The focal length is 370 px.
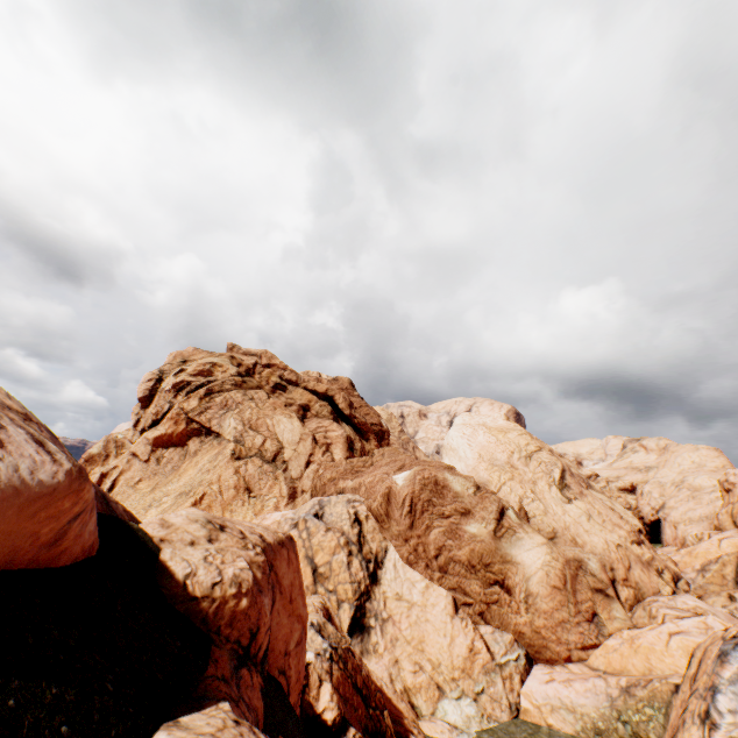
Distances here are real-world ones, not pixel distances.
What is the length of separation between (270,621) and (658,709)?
2095cm

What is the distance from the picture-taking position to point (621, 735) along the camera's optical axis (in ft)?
58.9

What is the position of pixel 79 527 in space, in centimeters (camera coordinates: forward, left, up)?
(465, 360, -200)

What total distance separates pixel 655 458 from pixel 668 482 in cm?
2000

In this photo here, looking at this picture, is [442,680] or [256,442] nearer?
[442,680]

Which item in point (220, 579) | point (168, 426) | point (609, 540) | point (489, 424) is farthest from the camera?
point (489, 424)

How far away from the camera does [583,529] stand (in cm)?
3068

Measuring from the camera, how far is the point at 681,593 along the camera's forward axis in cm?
2935

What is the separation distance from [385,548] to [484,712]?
10.5 m

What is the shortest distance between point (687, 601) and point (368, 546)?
21974 mm

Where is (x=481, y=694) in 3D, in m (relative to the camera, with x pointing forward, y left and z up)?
(20.89, -6.31, -18.35)

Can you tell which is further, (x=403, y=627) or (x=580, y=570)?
(x=580, y=570)

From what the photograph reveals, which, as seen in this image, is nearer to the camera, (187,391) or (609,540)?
(609,540)

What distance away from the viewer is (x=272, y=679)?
788cm

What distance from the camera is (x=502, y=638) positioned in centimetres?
2385

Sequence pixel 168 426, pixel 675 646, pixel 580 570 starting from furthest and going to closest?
pixel 168 426 > pixel 580 570 > pixel 675 646

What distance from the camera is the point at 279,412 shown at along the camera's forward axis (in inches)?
1628

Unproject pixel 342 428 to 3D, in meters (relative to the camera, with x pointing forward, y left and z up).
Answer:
(45.60, 3.20, -7.51)

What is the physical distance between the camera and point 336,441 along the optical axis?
43.5 meters

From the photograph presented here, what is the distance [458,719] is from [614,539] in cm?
1936

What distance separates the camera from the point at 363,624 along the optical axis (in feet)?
77.9

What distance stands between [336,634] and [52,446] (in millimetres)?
17396

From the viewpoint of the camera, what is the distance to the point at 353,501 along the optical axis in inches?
1166
